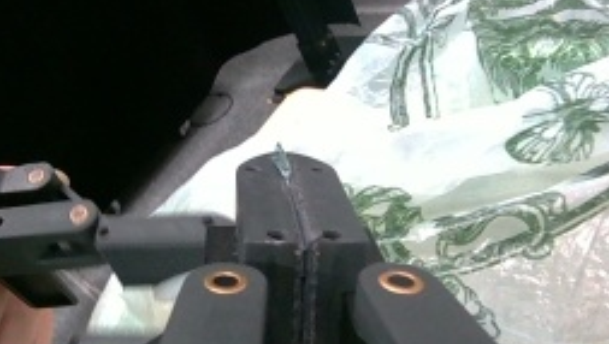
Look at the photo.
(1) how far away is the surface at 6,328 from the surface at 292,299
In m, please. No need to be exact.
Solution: About 0.12 m
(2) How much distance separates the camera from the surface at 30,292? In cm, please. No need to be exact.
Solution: About 16 cm
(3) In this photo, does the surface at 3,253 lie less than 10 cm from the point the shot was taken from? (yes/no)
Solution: No
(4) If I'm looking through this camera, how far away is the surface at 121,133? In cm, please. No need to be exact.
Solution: About 140 cm
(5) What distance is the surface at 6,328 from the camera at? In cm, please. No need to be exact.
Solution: About 15 cm
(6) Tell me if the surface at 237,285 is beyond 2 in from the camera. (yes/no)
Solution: Yes
